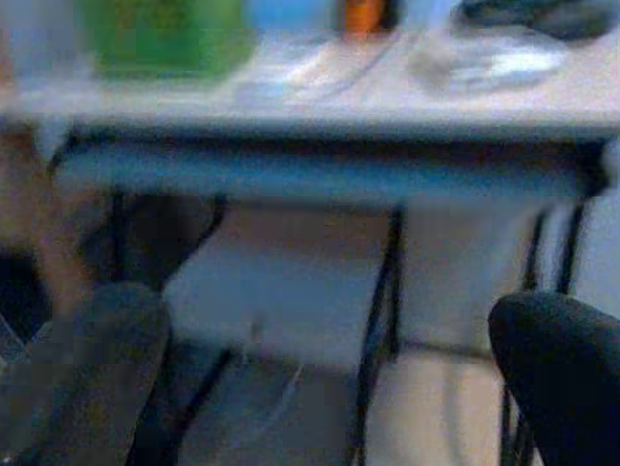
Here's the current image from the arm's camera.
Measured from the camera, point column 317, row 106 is 42.5 cm away.
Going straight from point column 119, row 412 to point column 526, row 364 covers 6.9 cm.
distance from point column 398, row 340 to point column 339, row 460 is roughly 25.1 cm
